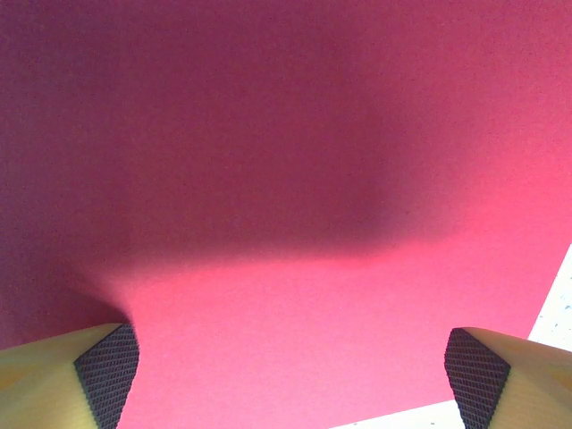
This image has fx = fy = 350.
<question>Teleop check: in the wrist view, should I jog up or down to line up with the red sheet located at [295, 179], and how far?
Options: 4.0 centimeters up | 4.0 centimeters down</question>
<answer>4.0 centimeters up</answer>
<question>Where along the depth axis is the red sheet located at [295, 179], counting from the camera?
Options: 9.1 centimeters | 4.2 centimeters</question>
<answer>9.1 centimeters</answer>
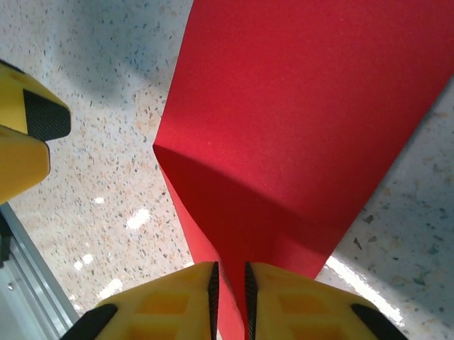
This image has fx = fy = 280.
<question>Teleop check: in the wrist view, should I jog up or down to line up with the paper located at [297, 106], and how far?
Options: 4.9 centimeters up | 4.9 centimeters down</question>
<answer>4.9 centimeters up</answer>
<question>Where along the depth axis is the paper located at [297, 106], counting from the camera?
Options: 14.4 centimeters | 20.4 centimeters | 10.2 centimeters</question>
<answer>10.2 centimeters</answer>
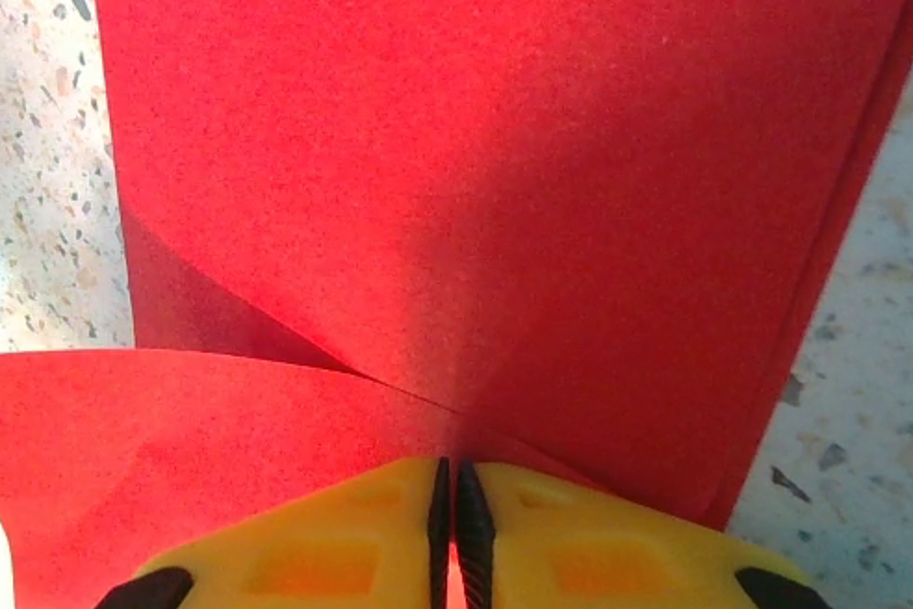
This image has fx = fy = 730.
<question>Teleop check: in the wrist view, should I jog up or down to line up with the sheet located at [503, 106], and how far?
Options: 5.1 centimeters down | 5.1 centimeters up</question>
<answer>5.1 centimeters up</answer>
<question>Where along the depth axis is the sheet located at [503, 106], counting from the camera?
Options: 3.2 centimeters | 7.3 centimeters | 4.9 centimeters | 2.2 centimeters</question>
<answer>7.3 centimeters</answer>
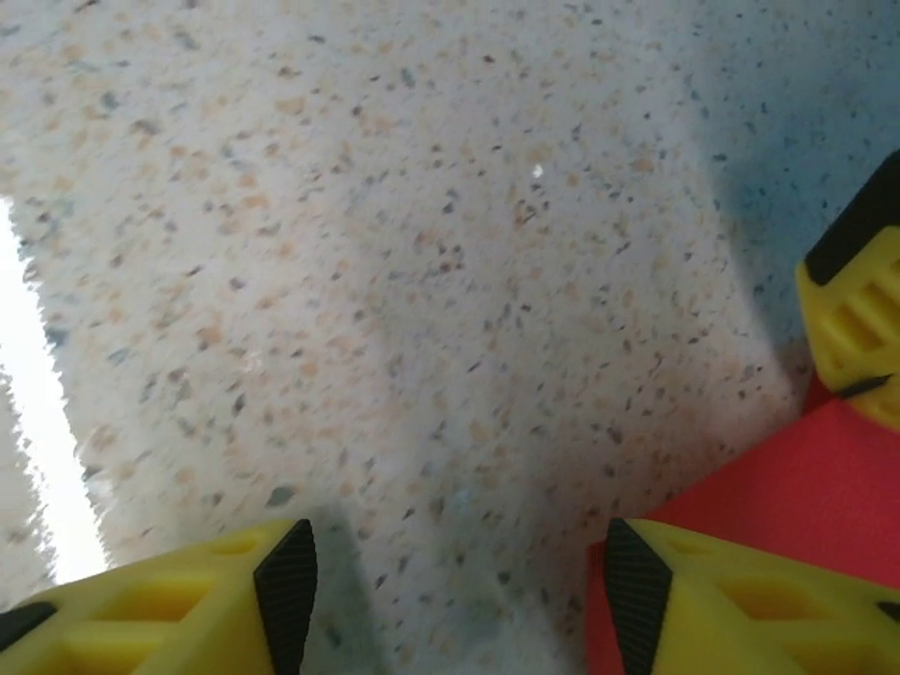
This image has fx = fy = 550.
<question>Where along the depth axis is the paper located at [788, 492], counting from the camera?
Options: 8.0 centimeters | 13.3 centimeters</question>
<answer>13.3 centimeters</answer>
